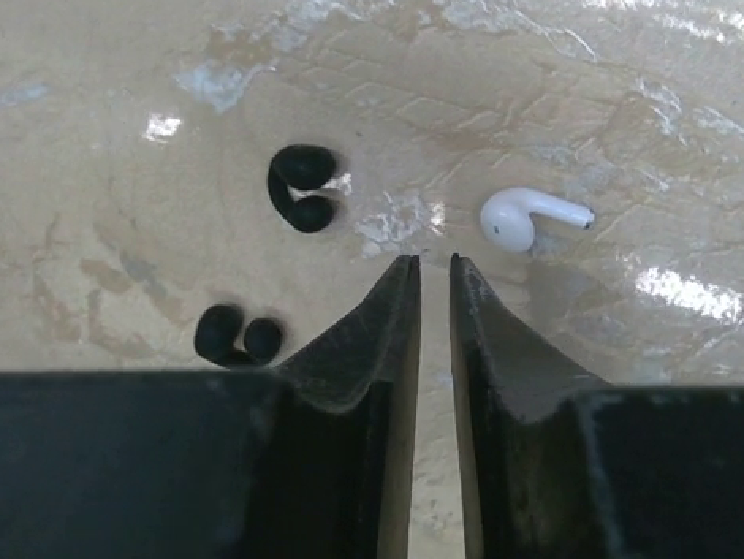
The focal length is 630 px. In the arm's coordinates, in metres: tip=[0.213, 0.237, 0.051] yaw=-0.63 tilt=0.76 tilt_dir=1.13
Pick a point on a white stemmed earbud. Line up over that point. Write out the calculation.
White stemmed earbud: pixel (531, 217)
Going straight down, the gripper lands at: (458, 237)
Gap right in the image ≈ 0.021 m
Gap up in the image ≈ 0.007 m
Image right, in the arm's axes = (cos(yaw), sin(yaw)) = (cos(-0.63), sin(-0.63)) = (0.808, -0.589)
Image up, in the arm's axes = (-sin(yaw), cos(yaw)) = (0.589, 0.808)
Move = gap right × image right + gap up × image up = 0.021 × (0.808, -0.589) + 0.007 × (0.589, 0.808) = (0.021, -0.007) m
Goal = tip + move = (0.213, 0.237) + (0.021, -0.007) = (0.234, 0.230) m
Length of the move = √(0.021² + (-0.007)²) = 0.022 m
Lined up to begin with (within 0.02 m)? 0.022 ≥ 0.02, so no
